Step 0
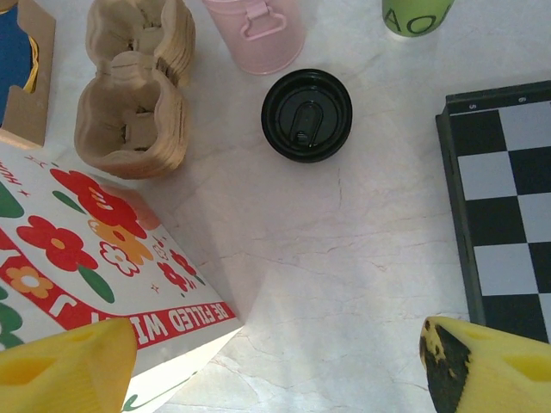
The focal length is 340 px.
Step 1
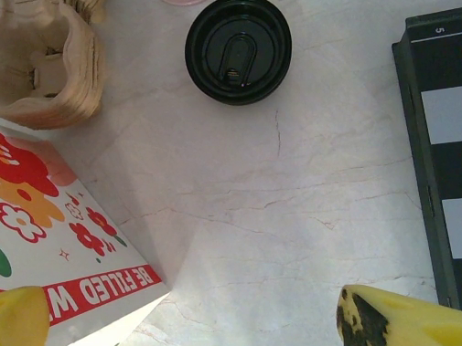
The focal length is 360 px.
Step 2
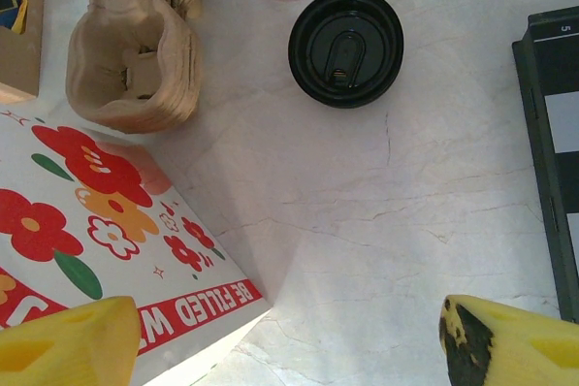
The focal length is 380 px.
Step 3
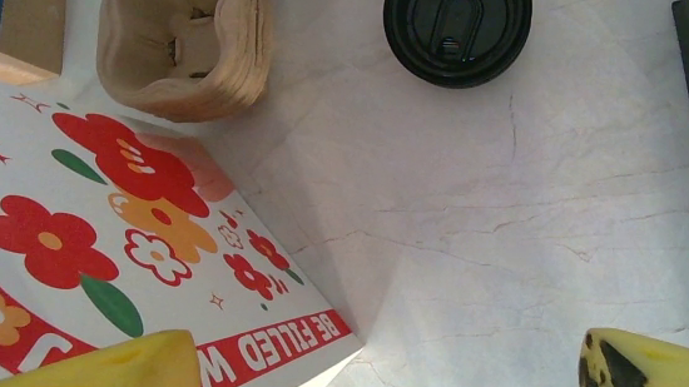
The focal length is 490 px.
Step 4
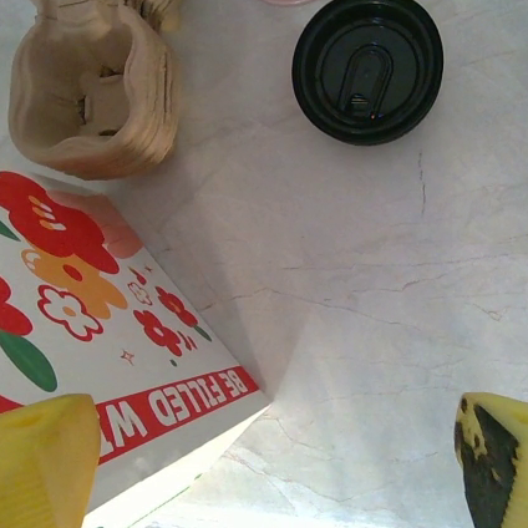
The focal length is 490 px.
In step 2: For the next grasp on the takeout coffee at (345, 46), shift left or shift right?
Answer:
Relative to my fingers, the takeout coffee at (345, 46) is on my right.
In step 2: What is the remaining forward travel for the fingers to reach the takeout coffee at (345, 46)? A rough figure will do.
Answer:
The remaining forward travel before the fingers are even with the takeout coffee at (345, 46) is 26 centimetres.
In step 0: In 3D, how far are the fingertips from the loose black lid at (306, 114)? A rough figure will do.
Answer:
The separation between the fingertips and the loose black lid at (306, 114) measures 29 centimetres.
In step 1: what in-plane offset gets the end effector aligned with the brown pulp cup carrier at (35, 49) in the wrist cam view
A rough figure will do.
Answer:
The horizontal and vertical correction to target the brown pulp cup carrier at (35, 49) is 15 centimetres left and 2 centimetres up.
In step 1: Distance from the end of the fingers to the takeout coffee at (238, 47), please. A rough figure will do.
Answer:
The straight-line distance between the gripper tips and the takeout coffee at (238, 47) is 27 centimetres.
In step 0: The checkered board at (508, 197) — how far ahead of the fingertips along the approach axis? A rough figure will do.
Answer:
The approach depth from the fingertips to the checkered board at (508, 197) is about 19 centimetres.
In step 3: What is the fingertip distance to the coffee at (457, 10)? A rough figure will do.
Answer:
The coffee at (457, 10) lies roughly 26 centimetres from the fingertips.
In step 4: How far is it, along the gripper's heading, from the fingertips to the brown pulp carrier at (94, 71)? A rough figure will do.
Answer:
Along the gripper's pointing direction, the brown pulp carrier at (94, 71) lies ahead of the fingertips by 30 centimetres.
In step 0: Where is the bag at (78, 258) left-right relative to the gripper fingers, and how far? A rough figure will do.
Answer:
Measured left/right from the fingertips, the bag at (78, 258) sits 11 centimetres left.
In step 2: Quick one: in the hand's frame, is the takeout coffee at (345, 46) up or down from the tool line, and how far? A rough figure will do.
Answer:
In the wrist camera image, the vertical offset of the takeout coffee at (345, 46) from the gripper's pointing line is 3 centimetres up.
